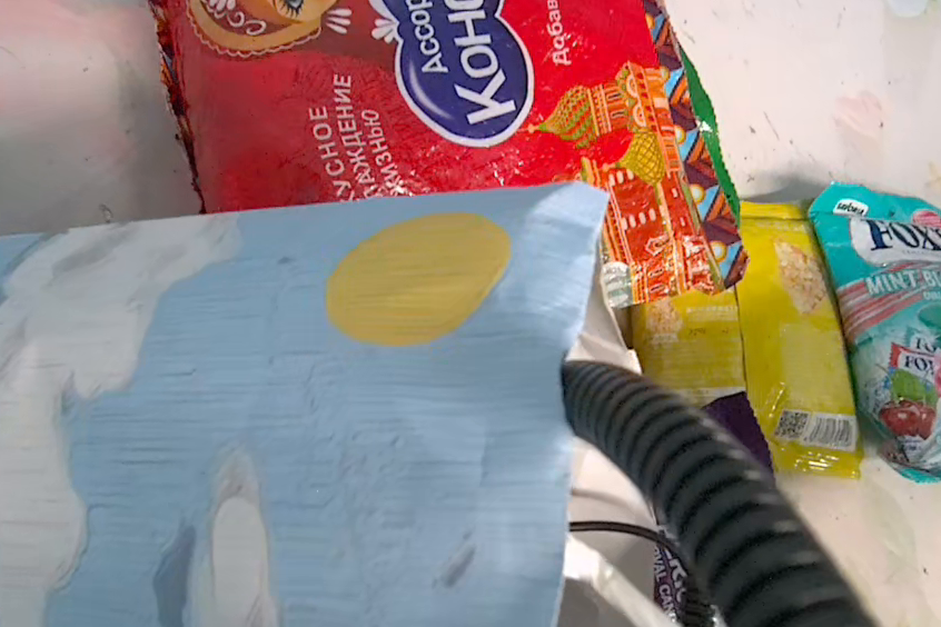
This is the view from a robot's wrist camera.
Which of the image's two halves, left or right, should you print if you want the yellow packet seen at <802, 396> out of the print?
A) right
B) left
B
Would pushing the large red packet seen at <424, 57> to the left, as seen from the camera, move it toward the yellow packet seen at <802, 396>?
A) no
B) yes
A
